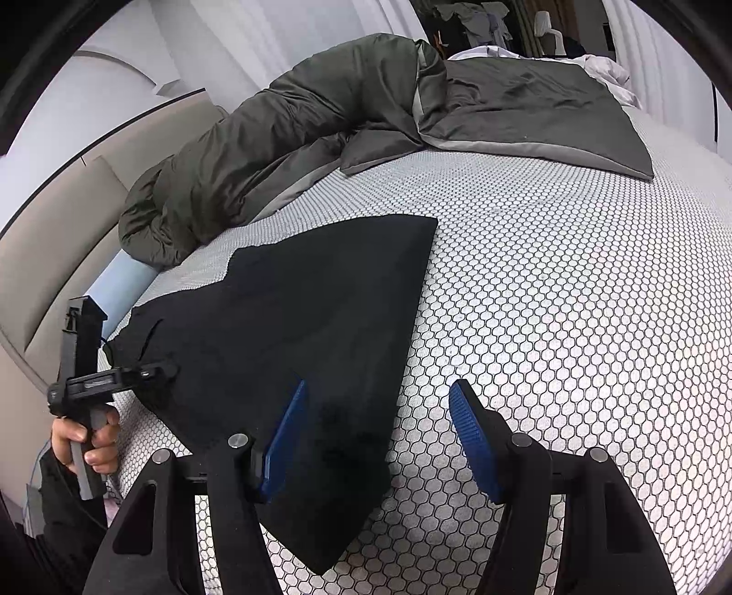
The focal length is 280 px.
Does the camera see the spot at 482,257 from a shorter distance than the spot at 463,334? no
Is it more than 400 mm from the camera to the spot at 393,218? no
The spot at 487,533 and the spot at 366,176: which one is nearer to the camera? the spot at 487,533
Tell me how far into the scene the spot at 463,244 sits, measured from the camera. 300 mm
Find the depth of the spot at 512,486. 59 mm
